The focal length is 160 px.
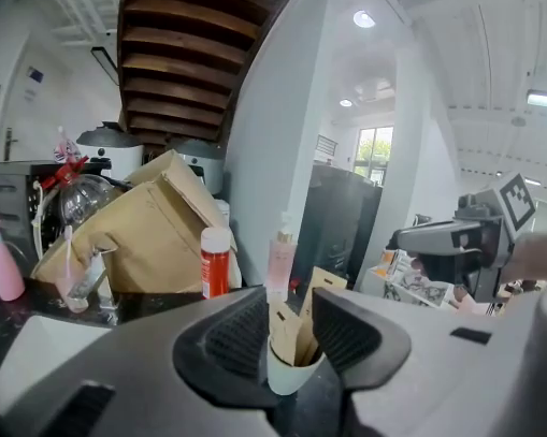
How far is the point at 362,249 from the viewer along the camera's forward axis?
1283 millimetres

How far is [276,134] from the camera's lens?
34.89 inches

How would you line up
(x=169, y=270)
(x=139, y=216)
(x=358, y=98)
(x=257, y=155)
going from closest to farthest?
(x=139, y=216) < (x=169, y=270) < (x=257, y=155) < (x=358, y=98)

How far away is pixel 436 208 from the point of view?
2.76 metres

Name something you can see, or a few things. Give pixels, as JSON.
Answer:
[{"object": "cup", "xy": [293, 373]}]

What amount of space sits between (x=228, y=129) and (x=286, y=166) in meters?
2.00

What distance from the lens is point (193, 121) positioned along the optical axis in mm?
1865

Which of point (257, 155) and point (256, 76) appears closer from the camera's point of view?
point (257, 155)

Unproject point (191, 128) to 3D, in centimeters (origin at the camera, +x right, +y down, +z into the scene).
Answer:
(-114.6, -122.3, 195.1)

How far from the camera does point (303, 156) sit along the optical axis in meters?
0.70

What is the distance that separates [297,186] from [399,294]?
30.10 inches

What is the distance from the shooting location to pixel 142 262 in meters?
0.34

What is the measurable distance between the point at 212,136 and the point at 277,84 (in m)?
1.51

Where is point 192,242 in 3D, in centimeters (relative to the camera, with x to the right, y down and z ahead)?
(-18.9, 5.6, 36.3)

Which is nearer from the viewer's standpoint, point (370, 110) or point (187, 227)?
point (187, 227)

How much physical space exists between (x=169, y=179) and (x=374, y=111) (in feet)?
6.43

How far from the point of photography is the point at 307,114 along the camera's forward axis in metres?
0.65

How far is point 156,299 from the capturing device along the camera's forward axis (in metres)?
0.36
